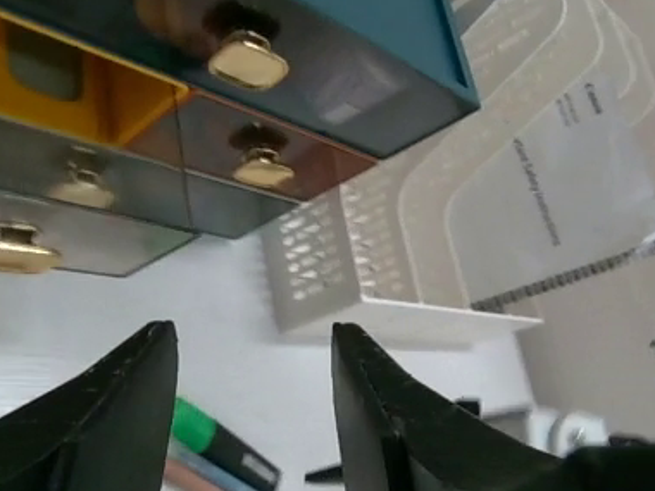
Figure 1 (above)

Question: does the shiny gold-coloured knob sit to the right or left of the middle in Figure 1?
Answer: left

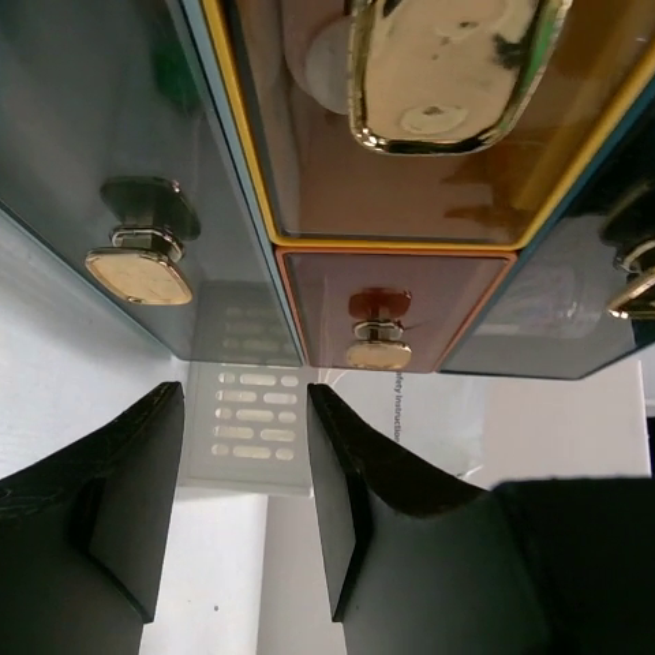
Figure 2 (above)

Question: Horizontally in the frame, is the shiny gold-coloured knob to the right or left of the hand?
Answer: right

